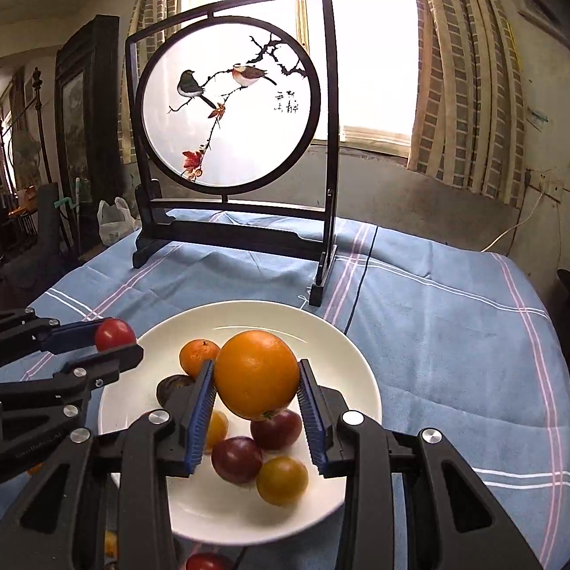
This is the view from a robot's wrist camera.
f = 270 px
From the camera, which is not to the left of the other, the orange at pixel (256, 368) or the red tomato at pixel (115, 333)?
The orange

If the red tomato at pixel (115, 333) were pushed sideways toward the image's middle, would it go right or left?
Right

